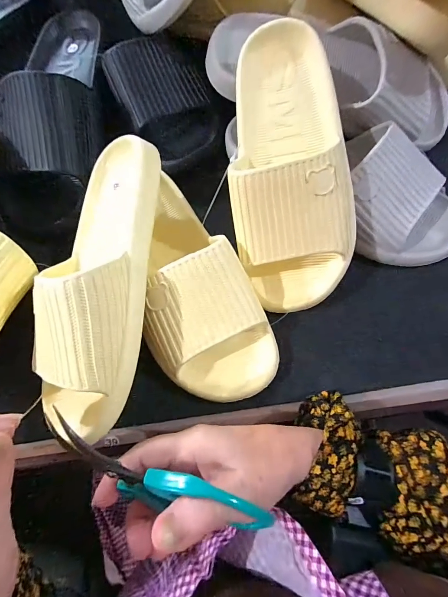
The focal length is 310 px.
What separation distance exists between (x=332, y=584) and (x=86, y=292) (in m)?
0.230

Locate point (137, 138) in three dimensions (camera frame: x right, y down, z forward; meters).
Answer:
(-0.072, -0.133, 0.255)

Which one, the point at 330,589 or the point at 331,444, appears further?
the point at 331,444

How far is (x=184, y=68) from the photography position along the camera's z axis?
330 millimetres

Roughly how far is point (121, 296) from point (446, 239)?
31.2 centimetres

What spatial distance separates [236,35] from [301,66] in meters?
0.078

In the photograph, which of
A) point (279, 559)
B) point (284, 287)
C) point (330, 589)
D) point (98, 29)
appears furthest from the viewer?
point (98, 29)

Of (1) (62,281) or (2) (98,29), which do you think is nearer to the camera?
(1) (62,281)

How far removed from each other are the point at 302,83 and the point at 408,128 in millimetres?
126

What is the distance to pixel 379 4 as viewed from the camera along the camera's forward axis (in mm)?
303

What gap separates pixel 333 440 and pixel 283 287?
0.134m

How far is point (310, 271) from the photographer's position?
28.2 centimetres

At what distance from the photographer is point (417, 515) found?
216 millimetres

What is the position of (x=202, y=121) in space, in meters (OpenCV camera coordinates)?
(-0.023, -0.197, 0.341)

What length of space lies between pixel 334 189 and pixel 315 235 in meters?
0.039

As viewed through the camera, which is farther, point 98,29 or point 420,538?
point 98,29

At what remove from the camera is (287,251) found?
257 millimetres

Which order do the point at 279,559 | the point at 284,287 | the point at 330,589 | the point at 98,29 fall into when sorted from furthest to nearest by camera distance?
the point at 98,29
the point at 284,287
the point at 279,559
the point at 330,589

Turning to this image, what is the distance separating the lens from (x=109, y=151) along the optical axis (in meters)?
0.272

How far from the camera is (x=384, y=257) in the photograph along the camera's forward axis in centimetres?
30.5

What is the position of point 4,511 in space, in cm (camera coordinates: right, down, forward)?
(-10.4, 10.1, 14.5)

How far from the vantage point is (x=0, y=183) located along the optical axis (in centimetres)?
31.4

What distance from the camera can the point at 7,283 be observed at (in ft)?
0.771
